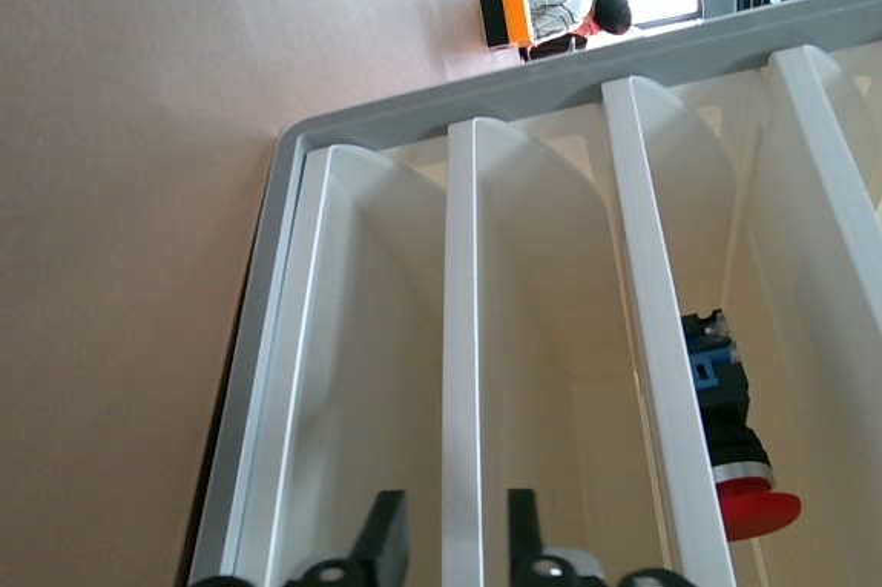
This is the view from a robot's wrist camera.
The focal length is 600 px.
fingertip distance (the red-capped button) (centimetres) = 9.6
